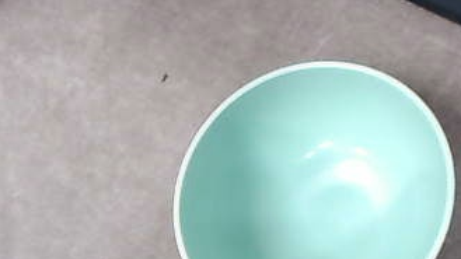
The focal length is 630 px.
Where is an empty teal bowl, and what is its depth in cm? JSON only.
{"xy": [313, 195], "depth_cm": 31.4}
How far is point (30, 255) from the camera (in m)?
0.367
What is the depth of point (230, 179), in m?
0.301
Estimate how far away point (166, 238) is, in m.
0.341
